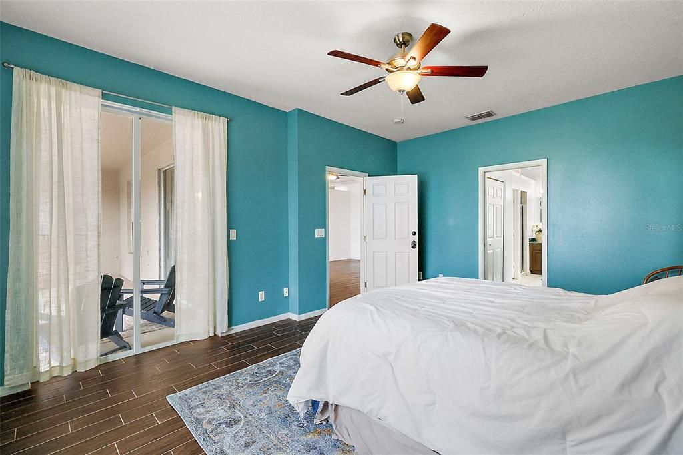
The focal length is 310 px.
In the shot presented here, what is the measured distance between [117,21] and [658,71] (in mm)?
4806

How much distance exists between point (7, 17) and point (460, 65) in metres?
3.60

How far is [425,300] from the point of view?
6.84 feet

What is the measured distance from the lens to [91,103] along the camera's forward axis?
260 centimetres

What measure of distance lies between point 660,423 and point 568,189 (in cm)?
351

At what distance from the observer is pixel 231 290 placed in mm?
3562

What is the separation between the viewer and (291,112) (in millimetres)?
4113

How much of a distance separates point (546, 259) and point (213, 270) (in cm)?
409

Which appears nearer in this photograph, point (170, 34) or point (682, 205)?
point (170, 34)

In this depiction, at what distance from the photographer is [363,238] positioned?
502cm

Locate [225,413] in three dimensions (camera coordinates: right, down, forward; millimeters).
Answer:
(-749, 1206, 1985)

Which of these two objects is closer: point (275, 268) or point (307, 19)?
point (307, 19)

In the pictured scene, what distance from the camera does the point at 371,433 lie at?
1.58 meters

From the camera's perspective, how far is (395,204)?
4953 millimetres

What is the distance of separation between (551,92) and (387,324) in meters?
3.51

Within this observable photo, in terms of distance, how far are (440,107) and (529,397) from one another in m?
3.57

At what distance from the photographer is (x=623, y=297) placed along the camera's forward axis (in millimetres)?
1681

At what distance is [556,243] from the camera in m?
3.90

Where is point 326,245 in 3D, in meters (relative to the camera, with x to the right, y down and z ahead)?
(-0.22, 0.27, 4.45)

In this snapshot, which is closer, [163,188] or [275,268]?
[163,188]

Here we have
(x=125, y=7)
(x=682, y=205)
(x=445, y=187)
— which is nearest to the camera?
(x=125, y=7)

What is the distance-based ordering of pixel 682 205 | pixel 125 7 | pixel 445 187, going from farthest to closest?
pixel 445 187 > pixel 682 205 > pixel 125 7

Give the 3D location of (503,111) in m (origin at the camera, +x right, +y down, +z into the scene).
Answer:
(2.17, -1.55, 4.10)
